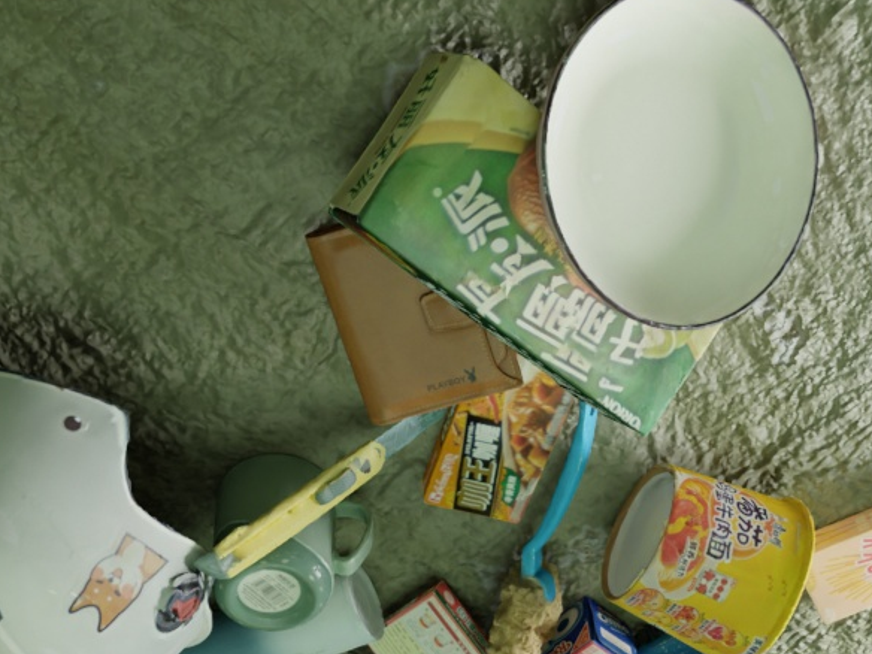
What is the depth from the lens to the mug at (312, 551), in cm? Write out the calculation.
Opposite edges: (285, 453), (285, 629)
Actual span across the line of sight ≈ 12.3 cm
Apparent span = 629 − 453 = 176 px
Focal length ≈ 1370 px
Distance = focal length × actual span ÷ apparent span = 1370 × 12.3 ÷ 176 = 95.7 cm
